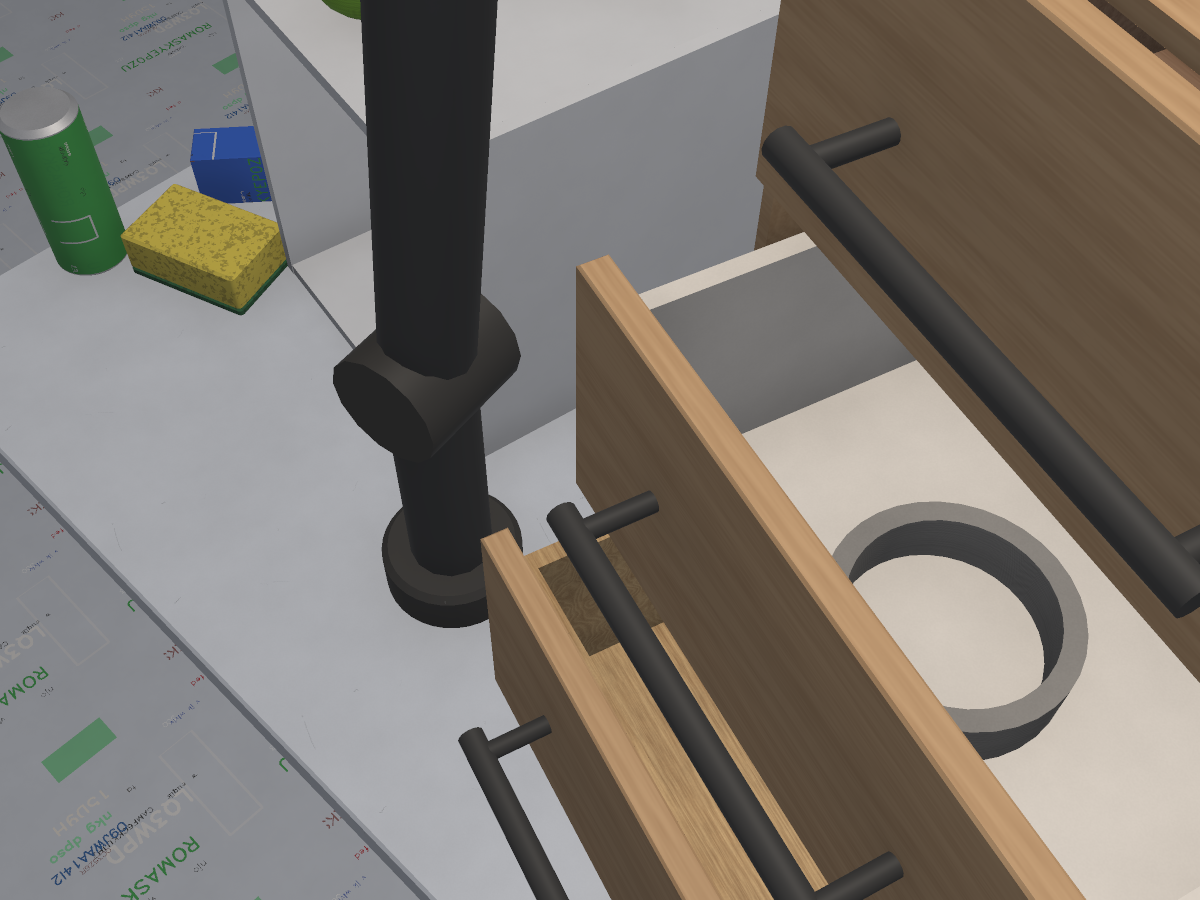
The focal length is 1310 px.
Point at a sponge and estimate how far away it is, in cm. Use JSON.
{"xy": [206, 249], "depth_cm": 92.6}
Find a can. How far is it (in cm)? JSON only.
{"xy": [63, 179], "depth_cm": 88.6}
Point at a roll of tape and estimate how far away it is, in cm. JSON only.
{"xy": [1014, 571], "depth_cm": 48.5}
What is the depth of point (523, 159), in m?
0.694
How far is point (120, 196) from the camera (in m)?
1.976
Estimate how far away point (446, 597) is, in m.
0.764
